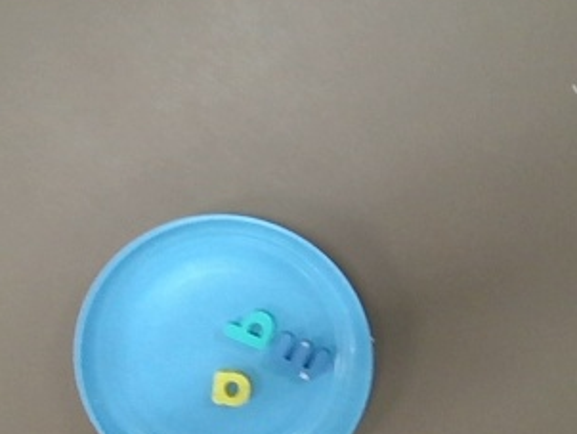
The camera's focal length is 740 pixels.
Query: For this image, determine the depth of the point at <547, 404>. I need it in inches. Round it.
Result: 20 inches
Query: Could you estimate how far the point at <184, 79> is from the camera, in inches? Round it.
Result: 19 inches
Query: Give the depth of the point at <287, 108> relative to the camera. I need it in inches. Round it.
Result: 20 inches
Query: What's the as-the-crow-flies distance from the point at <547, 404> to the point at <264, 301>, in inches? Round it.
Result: 8 inches
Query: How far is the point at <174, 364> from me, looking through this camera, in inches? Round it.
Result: 20 inches
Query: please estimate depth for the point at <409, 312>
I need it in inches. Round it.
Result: 20 inches
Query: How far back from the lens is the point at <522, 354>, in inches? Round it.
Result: 20 inches
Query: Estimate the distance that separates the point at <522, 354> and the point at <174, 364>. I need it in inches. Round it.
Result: 9 inches
